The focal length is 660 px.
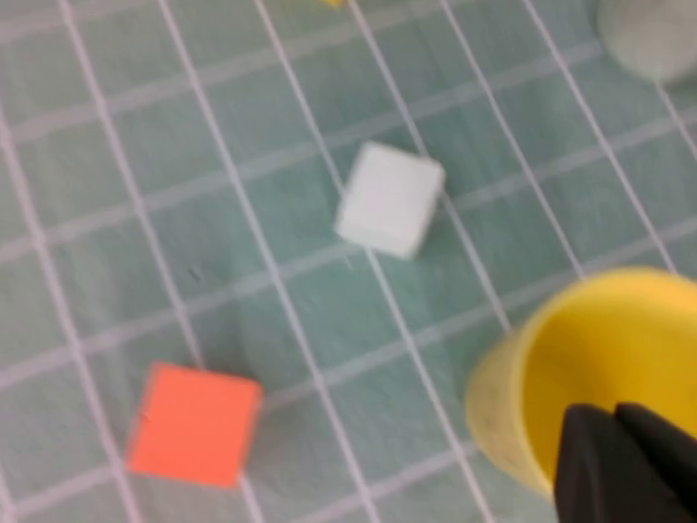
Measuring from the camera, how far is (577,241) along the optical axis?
0.973ft

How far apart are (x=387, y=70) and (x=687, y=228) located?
0.156 metres

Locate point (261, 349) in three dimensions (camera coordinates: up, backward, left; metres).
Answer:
(-0.032, -0.266, 0.032)

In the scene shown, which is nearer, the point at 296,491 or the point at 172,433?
the point at 172,433

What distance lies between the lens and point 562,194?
0.301 m

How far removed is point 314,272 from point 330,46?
10.7 cm

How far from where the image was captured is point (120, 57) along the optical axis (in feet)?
0.949

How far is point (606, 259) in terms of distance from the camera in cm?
29.7

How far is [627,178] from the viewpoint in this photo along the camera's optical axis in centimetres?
30.7

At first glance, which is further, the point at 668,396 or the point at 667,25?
the point at 667,25

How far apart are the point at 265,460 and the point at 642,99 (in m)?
0.241

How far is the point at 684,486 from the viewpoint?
8.6cm

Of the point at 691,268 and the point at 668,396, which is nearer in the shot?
the point at 668,396

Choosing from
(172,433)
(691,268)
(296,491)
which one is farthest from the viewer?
(691,268)

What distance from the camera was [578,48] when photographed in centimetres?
31.9

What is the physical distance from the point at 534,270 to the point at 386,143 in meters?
0.087

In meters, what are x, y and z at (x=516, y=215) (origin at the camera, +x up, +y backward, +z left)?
(0.025, -0.295, -0.079)

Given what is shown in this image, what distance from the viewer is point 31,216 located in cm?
26.8

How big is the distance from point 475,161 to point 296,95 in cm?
8.6

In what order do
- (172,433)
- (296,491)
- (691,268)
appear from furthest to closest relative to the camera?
(691,268)
(296,491)
(172,433)

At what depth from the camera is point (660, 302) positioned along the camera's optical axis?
0.212m

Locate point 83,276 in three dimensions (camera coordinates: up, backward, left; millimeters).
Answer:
(-3, -264, 102)

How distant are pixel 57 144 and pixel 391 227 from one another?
144 millimetres
